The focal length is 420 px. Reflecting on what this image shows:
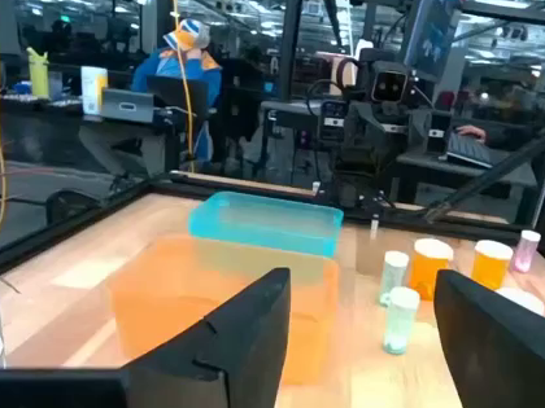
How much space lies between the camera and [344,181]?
737 millimetres

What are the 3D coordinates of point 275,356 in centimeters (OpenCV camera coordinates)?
(0.1, 3.2, 8.6)

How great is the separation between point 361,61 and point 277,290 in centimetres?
57.8

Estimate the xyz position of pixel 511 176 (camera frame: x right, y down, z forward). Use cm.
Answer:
(45.6, -5.3, 74.9)

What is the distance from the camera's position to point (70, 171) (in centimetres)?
243.0

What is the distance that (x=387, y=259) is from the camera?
0.466 metres

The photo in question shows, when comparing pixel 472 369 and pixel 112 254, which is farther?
pixel 112 254

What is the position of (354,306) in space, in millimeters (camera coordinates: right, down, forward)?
(96, 119, 474)

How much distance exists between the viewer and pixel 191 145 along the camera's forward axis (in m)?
2.241

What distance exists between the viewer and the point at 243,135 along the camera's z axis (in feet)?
8.767

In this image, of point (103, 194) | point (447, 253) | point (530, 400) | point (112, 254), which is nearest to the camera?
point (530, 400)

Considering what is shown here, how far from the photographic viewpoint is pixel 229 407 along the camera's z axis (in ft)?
0.203

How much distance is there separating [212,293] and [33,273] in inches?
7.94

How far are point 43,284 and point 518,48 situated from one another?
2.501 m

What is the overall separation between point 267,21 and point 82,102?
112.3 centimetres

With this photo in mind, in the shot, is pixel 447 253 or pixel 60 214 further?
pixel 60 214

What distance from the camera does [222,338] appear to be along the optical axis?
0.069 metres

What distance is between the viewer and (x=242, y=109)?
2642 mm

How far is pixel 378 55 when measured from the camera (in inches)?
24.10

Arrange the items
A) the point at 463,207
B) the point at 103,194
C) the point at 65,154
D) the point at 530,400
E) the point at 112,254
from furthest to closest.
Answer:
the point at 65,154, the point at 463,207, the point at 103,194, the point at 112,254, the point at 530,400

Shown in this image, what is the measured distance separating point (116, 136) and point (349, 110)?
77.80 inches

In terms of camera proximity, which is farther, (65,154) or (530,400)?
(65,154)

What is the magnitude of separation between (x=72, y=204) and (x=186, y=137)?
1587 millimetres
